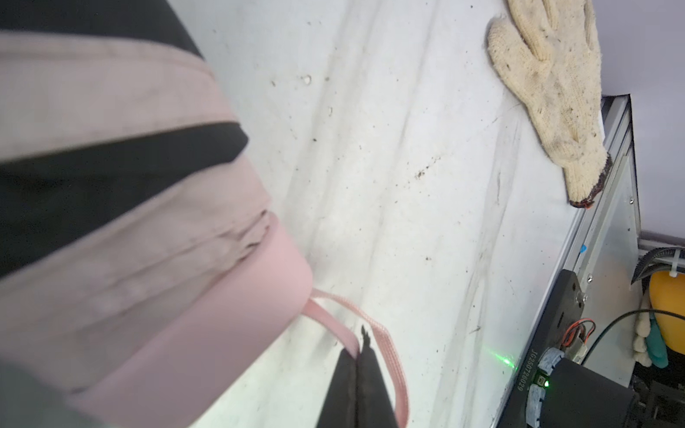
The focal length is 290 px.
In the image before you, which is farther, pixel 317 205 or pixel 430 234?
pixel 430 234

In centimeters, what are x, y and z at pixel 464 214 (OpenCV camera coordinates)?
(7.1, 0.0, 16.4)

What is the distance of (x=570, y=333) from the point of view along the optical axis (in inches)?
10.80

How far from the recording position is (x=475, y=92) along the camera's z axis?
0.502 feet

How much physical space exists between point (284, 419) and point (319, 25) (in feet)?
0.449

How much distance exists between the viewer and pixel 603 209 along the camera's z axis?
310 mm

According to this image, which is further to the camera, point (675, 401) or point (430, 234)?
point (675, 401)

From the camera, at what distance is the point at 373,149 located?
120mm

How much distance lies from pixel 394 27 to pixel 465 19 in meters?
0.051

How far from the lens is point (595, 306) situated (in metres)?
0.348

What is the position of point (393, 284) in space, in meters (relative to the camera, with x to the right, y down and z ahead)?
(0.025, 0.031, 0.141)

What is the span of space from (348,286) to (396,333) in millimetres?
42

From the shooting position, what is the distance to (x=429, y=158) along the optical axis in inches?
5.53

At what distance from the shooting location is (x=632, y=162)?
36.7 centimetres

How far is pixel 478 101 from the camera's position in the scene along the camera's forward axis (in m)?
0.156

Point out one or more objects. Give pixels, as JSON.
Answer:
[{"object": "pink umbrella", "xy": [153, 284]}]

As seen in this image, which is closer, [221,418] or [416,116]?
[221,418]

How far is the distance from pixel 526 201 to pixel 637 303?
521 mm
